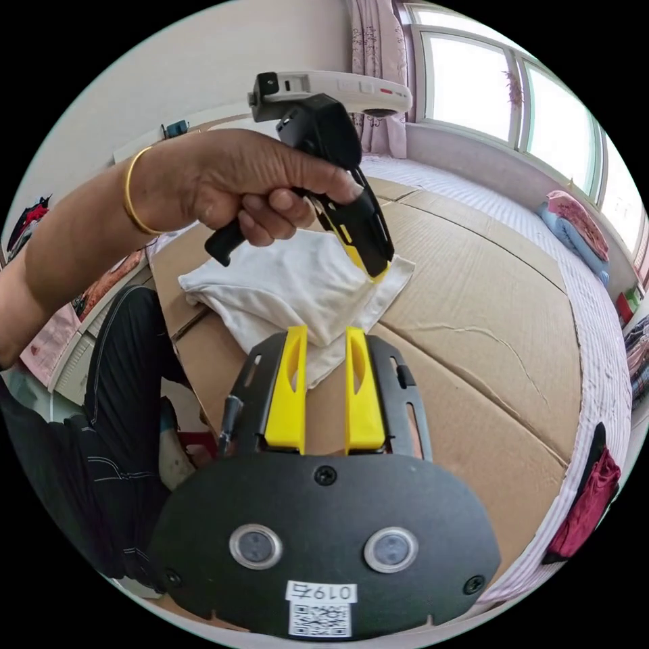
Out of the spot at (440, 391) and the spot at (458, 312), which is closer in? spot at (440, 391)
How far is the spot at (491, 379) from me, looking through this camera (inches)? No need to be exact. 9
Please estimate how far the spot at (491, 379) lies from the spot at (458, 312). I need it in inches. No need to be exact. 6
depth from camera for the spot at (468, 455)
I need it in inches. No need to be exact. 7
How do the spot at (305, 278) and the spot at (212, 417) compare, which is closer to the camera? spot at (212, 417)
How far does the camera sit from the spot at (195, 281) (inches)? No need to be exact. 15
